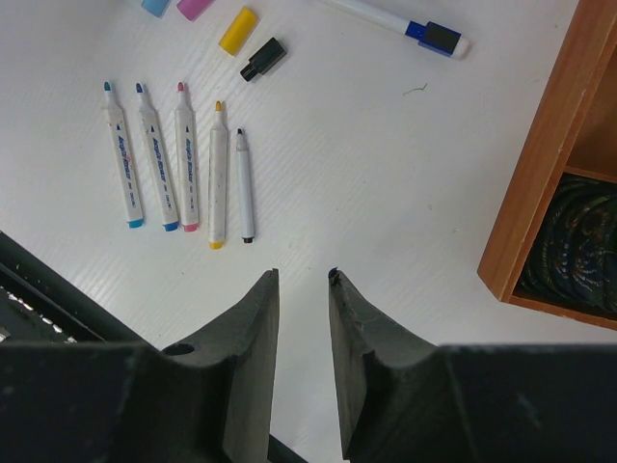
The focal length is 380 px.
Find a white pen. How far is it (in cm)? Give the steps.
Pixel: (152, 144)
Edge pixels: (140, 83), (172, 230)
Span in the image = √((172 − 140)² + (230 − 83)²) = 150 px
Physical span ≈ 11.2 cm
Depth = focal length × physical span ÷ span in the image = 380 × 11.2 ÷ 150 = 28.4 cm
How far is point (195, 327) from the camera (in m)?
0.332
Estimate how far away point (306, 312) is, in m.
0.315
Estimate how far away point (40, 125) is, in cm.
29.6
